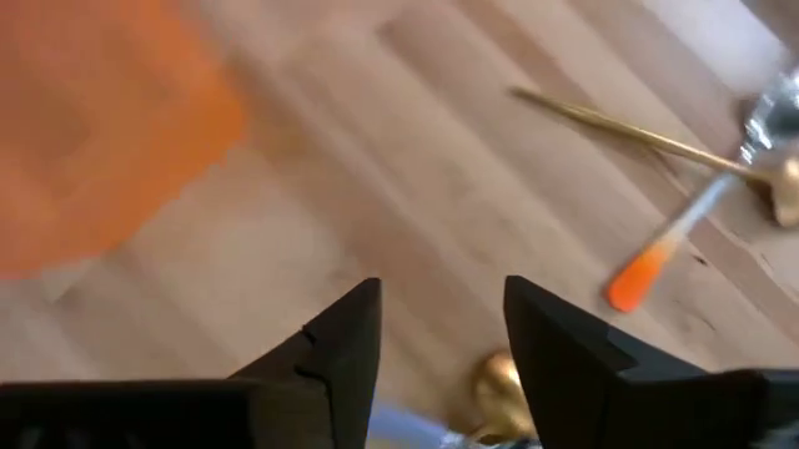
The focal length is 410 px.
Give the straight-line distance between the orange bin at pixel (120, 111) and the tool tip. Give it in inches.
8.0 inches
Say whether the gold spoon at pixel (592, 117) is left of the gripper.
no
Tell me whether the jaws would still fall short of the gold spoon at pixel (592, 117) once pushed 7 inches along their axis.
no
What vertical jog, in the gripper frame, puts the fingertips in line with the gold spoon at pixel (592, 117)? Give it in inches.
1.3 inches up
